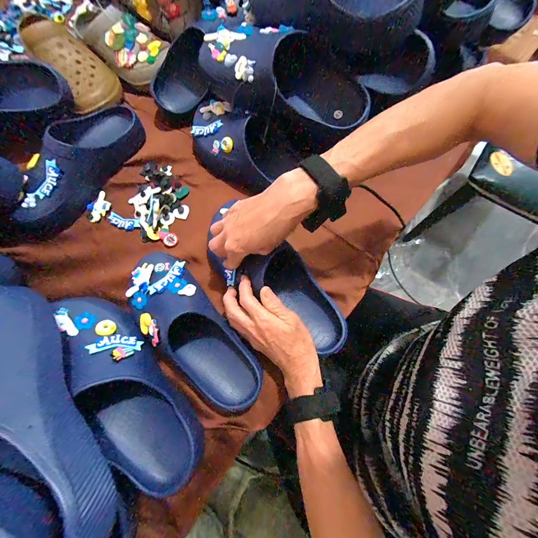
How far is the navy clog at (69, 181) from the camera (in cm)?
44.5
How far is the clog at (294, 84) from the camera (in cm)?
37.9
